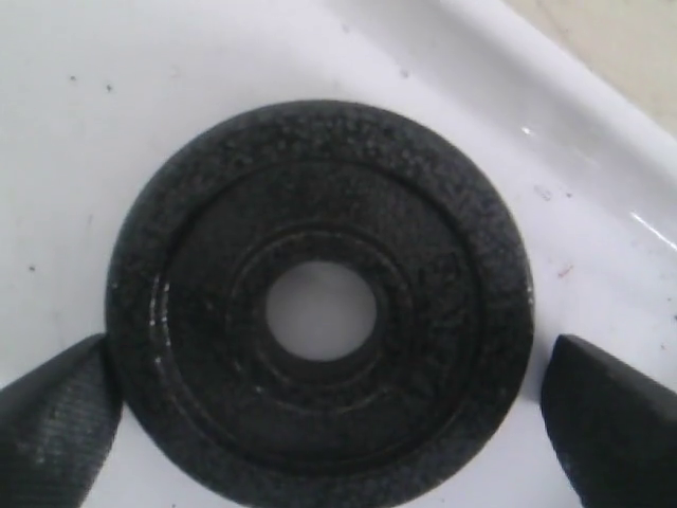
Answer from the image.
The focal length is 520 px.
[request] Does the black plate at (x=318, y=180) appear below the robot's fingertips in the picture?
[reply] no
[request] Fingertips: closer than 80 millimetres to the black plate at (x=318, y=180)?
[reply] yes
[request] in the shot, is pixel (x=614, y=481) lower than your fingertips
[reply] yes
